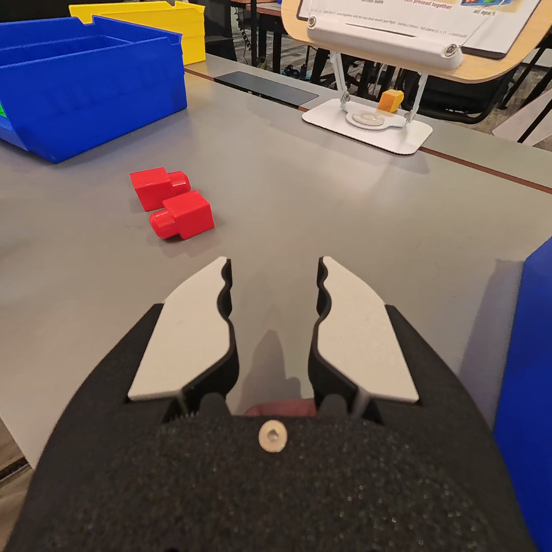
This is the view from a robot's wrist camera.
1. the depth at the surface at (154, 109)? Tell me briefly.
The surface at (154, 109) lies at roughly 40.0 cm from the camera.
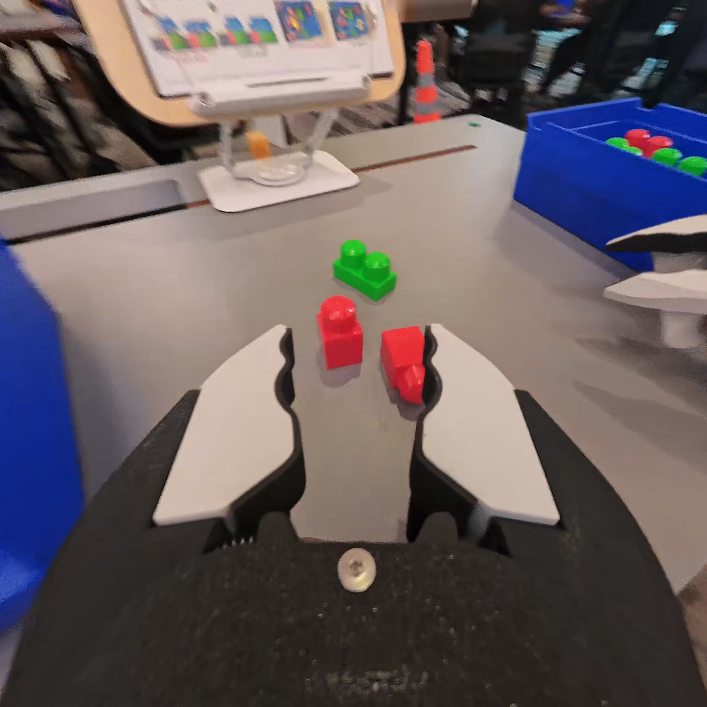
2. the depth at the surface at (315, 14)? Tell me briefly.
The surface at (315, 14) lies at roughly 35.5 cm from the camera.
